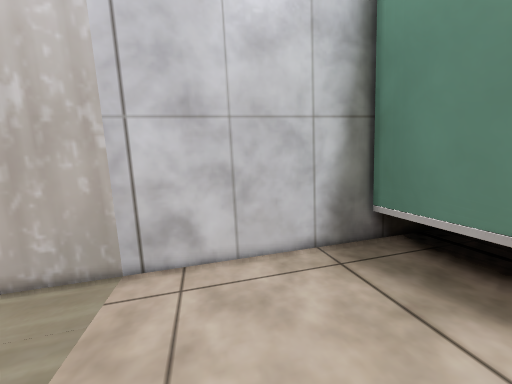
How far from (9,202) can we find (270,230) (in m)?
0.625

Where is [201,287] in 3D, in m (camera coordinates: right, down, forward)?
(-0.124, 0.217, 0.510)

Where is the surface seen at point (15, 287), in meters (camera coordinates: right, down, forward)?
(-0.565, 0.224, 0.527)

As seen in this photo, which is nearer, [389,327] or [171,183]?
[389,327]

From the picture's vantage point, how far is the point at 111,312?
43.6cm

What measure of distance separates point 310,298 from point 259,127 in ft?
1.442

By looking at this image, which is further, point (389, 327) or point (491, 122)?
point (491, 122)

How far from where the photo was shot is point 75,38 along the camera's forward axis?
1.641 ft

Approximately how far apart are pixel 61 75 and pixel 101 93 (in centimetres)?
8.3

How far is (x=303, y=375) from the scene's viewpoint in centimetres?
28.9

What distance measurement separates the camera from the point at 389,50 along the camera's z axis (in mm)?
623

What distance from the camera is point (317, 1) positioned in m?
0.620

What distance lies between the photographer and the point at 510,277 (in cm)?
48.9

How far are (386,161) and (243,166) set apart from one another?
422 mm

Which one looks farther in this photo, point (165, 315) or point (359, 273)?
point (359, 273)

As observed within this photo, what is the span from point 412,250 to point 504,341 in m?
0.342

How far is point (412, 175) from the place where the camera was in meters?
0.585

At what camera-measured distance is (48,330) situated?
39.5 centimetres

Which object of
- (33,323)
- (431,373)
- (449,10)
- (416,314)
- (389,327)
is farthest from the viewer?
(449,10)

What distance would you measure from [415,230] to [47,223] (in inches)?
43.00

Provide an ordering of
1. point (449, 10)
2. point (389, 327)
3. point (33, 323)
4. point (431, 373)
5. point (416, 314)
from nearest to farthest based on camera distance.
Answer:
point (431, 373) → point (389, 327) → point (416, 314) → point (33, 323) → point (449, 10)

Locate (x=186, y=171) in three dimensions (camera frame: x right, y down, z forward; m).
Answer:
(-0.182, -0.054, 0.589)

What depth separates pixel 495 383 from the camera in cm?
26.8
